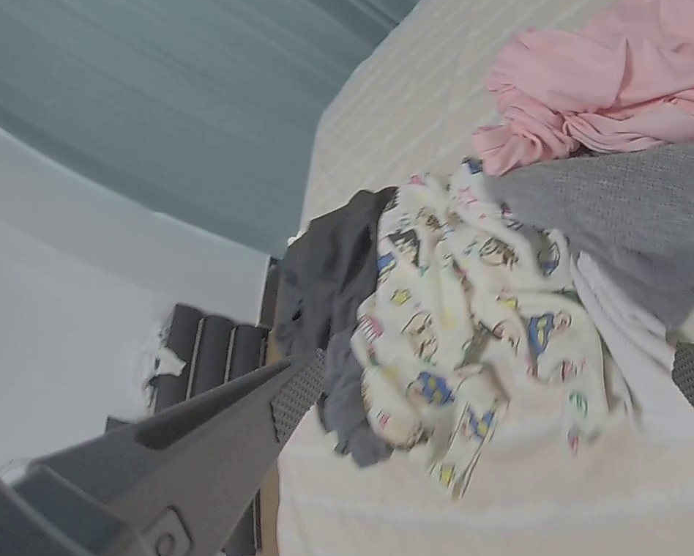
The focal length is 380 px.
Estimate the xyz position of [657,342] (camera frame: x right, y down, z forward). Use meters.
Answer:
(0.191, 0.055, 0.194)

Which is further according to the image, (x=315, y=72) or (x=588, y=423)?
(x=315, y=72)

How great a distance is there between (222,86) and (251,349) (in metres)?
1.403

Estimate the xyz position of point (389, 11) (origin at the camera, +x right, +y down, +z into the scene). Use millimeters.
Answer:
(96, -941, 1154)

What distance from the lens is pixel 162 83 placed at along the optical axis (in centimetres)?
153.5

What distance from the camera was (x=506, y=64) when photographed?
0.800ft

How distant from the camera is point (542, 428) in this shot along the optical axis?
296mm

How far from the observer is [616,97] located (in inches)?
7.49

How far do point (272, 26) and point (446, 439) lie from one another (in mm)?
1449

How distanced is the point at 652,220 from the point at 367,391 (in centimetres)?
32.2

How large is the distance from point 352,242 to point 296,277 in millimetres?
192

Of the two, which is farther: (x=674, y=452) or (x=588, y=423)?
(x=588, y=423)

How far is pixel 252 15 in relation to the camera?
1.234m

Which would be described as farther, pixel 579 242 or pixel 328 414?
pixel 328 414

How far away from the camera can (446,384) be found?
38.8 centimetres

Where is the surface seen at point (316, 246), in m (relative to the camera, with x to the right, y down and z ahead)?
(-0.047, -0.047, 0.608)

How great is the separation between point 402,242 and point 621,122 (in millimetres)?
277

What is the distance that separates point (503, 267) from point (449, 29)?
1.989 ft

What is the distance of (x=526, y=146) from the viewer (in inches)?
9.25

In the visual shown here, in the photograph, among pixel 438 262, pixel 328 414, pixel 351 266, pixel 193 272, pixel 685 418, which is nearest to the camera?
pixel 685 418

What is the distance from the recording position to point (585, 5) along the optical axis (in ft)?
1.087

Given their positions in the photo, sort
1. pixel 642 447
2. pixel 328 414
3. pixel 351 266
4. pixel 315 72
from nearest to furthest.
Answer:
pixel 642 447
pixel 328 414
pixel 351 266
pixel 315 72

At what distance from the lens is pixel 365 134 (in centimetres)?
84.2
